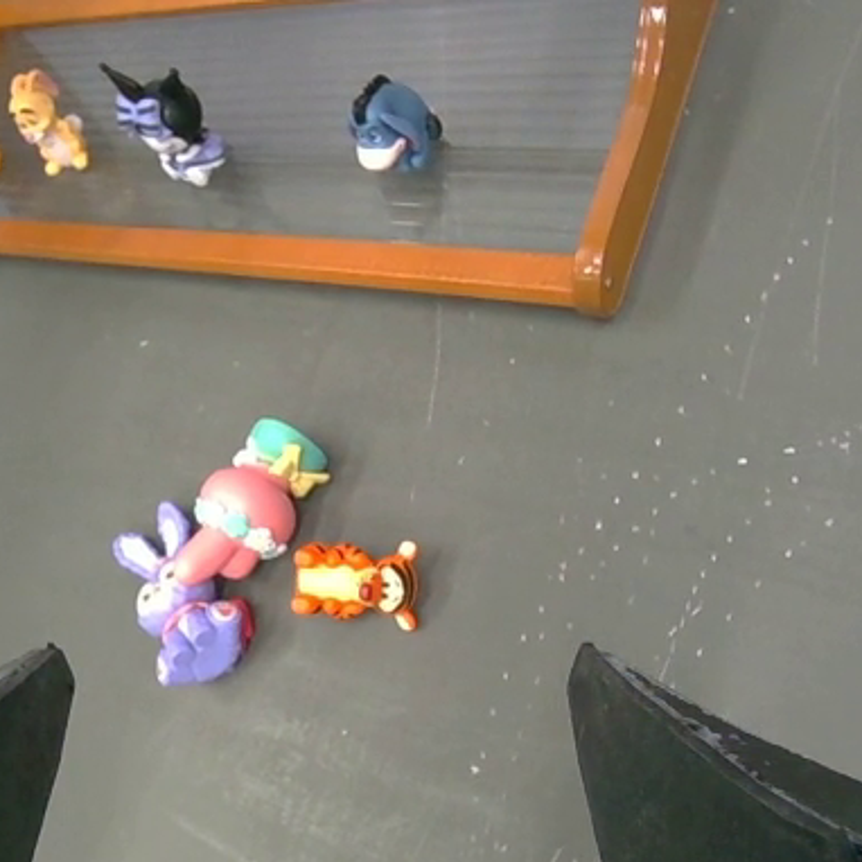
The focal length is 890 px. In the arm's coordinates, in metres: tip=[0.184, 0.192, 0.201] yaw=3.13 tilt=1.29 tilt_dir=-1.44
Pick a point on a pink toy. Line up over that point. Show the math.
Pink toy: at (247, 497)
Spot straight below the gripper: (551, 794)
Error right in the picture: about -0.104 m
Error up in the picture: about 0.116 m
Picture right, in the arm's axes = (cos(yaw), sin(yaw)) = (cos(3.13), sin(3.13)) = (-1.000, 0.012)
Picture up, in the arm's axes = (-sin(yaw), cos(yaw)) = (-0.012, -1.000)
Move = error right * picture right + error up * picture up = -0.104 * (-1.000, 0.012) + 0.116 * (-0.012, -1.000) = (0.103, -0.117) m
Goal = tip + move = (0.184, 0.192) + (0.103, -0.117) = (0.287, 0.075) m
Distance to move = sqrt(0.103^2 + (-0.117)^2) = 0.156 m
Lined up to begin with (within 0.02 m)? 0.156 >= 0.02, so no
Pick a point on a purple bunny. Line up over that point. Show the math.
Purple bunny: at (201, 632)
Spot straight below the gripper: (551, 794)
Error right in the picture: about -0.127 m
Error up in the picture: about 0.064 m
Picture right, in the arm's axes = (cos(yaw), sin(yaw)) = (cos(3.13), sin(3.13)) = (-1.000, 0.012)
Picture up, in the arm's axes = (-sin(yaw), cos(yaw)) = (-0.012, -1.000)
Move = error right * picture right + error up * picture up = -0.127 * (-1.000, 0.012) + 0.064 * (-0.012, -1.000) = (0.126, -0.066) m
Goal = tip + move = (0.184, 0.192) + (0.126, -0.066) = (0.310, 0.126) m
Distance to move = sqrt(0.126^2 + (-0.066)^2) = 0.142 m
Lined up to begin with (within 0.02 m)? 0.142 >= 0.02, so no
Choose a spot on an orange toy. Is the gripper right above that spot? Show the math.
Orange toy: at (344, 581)
Spot straight below the gripper: (551, 794)
Error right in the picture: about -0.069 m
Error up in the picture: about 0.080 m
Picture right, in the arm's axes = (cos(yaw), sin(yaw)) = (cos(3.13), sin(3.13)) = (-1.000, 0.012)
Picture up, in the arm's axes = (-sin(yaw), cos(yaw)) = (-0.012, -1.000)
Move = error right * picture right + error up * picture up = -0.069 * (-1.000, 0.012) + 0.080 * (-0.012, -1.000) = (0.068, -0.081) m
Goal = tip + move = (0.184, 0.192) + (0.068, -0.081) = (0.252, 0.111) m
Distance to move = sqrt(0.068^2 + (-0.081)^2) = 0.106 m
Lined up (within 0.02 m)? 0.106 >= 0.02, so no
